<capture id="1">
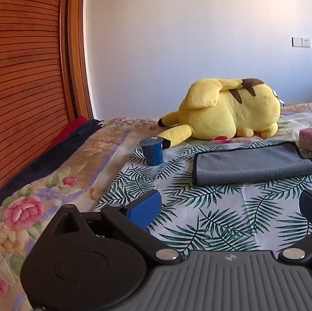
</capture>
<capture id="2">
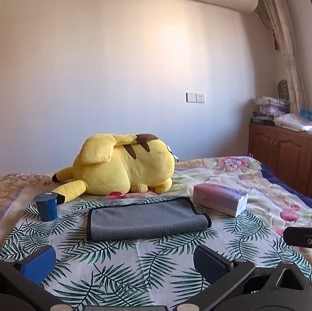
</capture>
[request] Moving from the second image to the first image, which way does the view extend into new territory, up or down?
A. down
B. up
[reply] A.
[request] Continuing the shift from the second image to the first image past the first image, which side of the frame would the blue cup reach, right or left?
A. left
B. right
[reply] B.
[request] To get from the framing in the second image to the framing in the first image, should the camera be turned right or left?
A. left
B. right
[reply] A.
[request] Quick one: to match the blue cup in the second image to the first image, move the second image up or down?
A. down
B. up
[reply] B.
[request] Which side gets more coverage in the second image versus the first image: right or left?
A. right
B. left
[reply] A.
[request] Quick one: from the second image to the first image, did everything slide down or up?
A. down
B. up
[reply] B.
